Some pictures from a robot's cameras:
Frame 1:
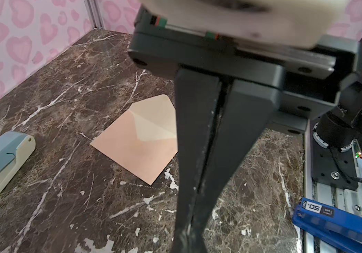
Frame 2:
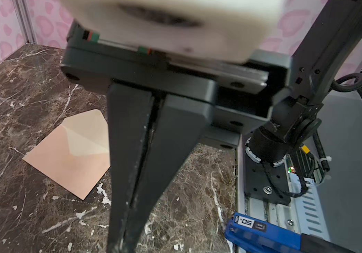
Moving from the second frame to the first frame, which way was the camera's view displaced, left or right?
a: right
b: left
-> b
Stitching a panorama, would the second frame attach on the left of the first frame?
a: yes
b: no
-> b
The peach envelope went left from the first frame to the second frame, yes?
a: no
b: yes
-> b
